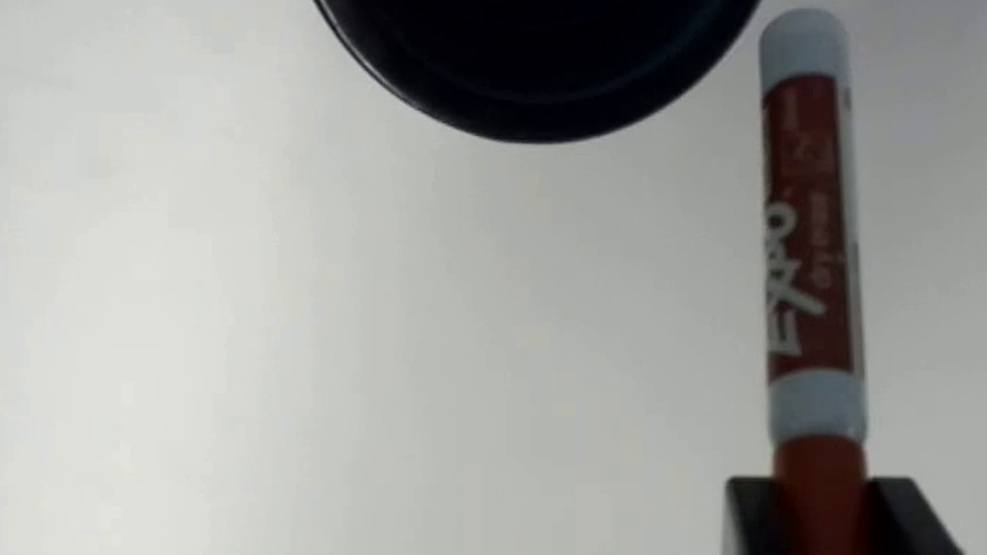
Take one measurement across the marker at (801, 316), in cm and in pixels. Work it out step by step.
True size ≈ 1.6 cm
Edge pixels: (764, 318), (859, 313)
Apparent size = √((859 - 764)² + (318 - 313)²) = 95 px
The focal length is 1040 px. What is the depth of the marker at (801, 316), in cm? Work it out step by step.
Depth = focal length · true size / apparent size = 1040 · 1.6 / 95 = 17.5 cm
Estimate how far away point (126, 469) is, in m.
0.357
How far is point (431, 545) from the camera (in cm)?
39.0
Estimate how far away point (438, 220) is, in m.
0.330
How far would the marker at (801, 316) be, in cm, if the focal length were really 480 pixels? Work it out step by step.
Depth = focal length · true size / apparent size = 480 · 1.6 / 95 = 8.1 cm
